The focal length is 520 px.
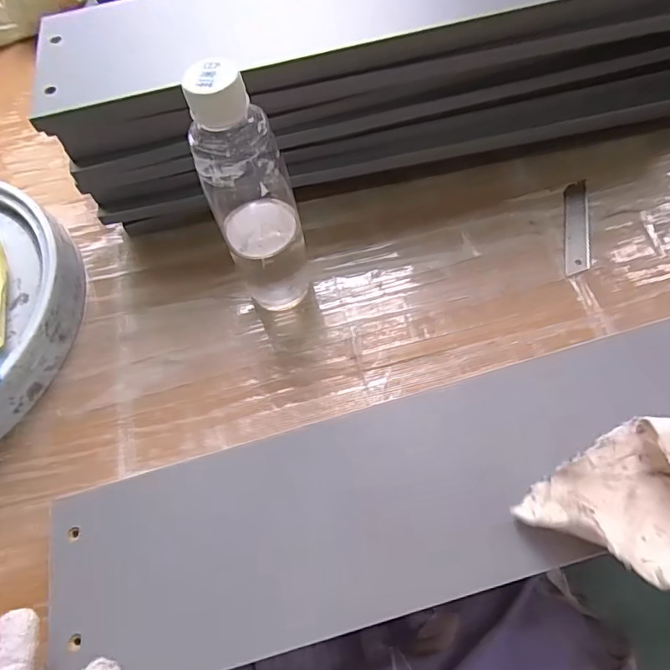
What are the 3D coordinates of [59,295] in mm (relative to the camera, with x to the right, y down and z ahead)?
(-224, -32, 423)

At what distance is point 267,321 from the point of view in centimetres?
42.4

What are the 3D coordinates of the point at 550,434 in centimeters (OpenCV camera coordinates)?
(15.8, 7.3, 38.3)

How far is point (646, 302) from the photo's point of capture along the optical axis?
395mm

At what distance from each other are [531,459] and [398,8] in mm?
594

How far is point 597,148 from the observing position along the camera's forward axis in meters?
0.480

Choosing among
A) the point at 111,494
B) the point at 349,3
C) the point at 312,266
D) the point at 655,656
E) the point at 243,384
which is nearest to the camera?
the point at 111,494

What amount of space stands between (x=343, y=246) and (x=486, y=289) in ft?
0.418

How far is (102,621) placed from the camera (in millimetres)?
322

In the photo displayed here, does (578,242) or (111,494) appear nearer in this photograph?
(111,494)

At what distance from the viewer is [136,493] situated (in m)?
0.359

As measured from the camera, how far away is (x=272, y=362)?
15.97 inches

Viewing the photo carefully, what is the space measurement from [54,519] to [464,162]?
1.453 ft

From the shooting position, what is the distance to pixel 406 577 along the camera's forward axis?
372 mm

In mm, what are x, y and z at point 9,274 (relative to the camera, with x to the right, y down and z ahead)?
(-276, -51, 441)

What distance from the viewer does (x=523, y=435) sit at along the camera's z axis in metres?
0.388

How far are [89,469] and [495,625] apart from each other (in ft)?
1.030

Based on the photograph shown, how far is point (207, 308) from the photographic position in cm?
43.9

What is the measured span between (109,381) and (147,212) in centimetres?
16.5

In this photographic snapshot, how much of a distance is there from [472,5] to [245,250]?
20.75 inches

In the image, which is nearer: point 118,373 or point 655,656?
point 118,373

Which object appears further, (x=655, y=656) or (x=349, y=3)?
(x=655, y=656)

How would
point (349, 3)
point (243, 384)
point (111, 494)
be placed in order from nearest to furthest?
1. point (111, 494)
2. point (243, 384)
3. point (349, 3)
